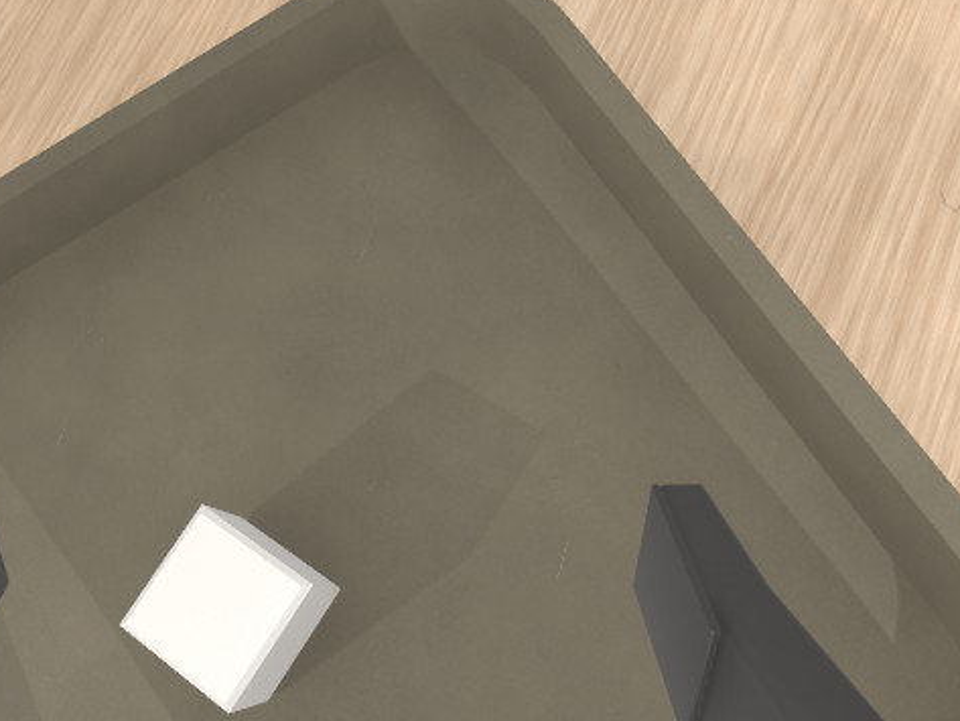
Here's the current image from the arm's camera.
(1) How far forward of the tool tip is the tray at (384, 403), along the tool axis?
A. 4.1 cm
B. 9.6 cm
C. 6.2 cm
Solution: B. 9.6 cm
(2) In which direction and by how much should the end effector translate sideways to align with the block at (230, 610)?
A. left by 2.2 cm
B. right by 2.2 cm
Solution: A. left by 2.2 cm
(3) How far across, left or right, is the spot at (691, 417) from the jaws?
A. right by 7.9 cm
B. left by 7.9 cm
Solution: A. right by 7.9 cm
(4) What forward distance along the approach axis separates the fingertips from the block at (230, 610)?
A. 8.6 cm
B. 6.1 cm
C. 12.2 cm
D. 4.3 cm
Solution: D. 4.3 cm
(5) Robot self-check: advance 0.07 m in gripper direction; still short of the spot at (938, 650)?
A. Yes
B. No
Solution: B. No
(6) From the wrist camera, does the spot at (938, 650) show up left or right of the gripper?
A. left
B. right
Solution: B. right
